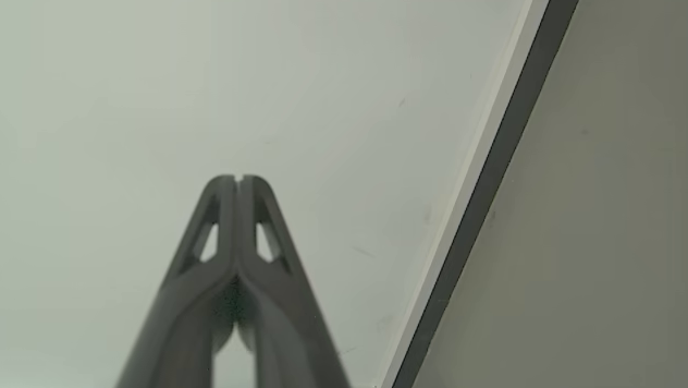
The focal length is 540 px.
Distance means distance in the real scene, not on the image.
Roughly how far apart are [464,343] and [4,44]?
2.865 ft

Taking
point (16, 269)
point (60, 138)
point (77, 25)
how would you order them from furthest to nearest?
point (16, 269) > point (60, 138) > point (77, 25)

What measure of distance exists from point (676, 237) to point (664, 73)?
175 mm

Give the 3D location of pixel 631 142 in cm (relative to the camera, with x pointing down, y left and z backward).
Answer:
(-6.1, -32.5, -66.6)

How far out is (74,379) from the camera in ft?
3.21

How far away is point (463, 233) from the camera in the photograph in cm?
95.2

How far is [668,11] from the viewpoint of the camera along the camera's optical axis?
61.9cm

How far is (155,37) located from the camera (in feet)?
2.08

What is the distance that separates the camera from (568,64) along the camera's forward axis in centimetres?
76.7

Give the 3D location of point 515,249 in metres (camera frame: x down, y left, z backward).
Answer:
(0.082, -0.255, -0.870)

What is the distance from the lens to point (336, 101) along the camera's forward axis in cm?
75.1

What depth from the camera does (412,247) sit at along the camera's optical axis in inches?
37.64

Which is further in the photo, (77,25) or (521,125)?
(521,125)

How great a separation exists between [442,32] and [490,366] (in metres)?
0.54

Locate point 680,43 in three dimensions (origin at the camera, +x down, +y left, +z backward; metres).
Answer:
(-0.159, -0.349, -0.605)

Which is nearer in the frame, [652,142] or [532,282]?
[652,142]

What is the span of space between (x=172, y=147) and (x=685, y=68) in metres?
0.61

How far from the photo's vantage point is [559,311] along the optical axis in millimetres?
778

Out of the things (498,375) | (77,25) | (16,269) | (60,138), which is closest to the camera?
(77,25)

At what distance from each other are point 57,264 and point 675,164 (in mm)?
843

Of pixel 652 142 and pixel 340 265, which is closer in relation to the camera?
pixel 652 142

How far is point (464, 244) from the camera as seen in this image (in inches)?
38.25

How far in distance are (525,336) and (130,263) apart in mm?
617
